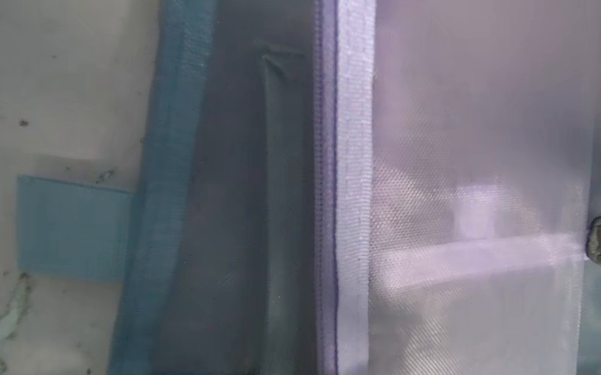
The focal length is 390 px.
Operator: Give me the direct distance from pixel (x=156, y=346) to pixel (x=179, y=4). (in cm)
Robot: Close to 8.6 cm.
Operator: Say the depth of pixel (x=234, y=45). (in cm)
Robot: Around 11.9 cm.
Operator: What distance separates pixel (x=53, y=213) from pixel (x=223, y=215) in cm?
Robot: My estimate is 4.0 cm.
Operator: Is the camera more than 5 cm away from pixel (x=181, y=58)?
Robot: Yes
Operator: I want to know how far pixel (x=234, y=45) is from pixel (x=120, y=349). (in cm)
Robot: Best guess: 8.4 cm.
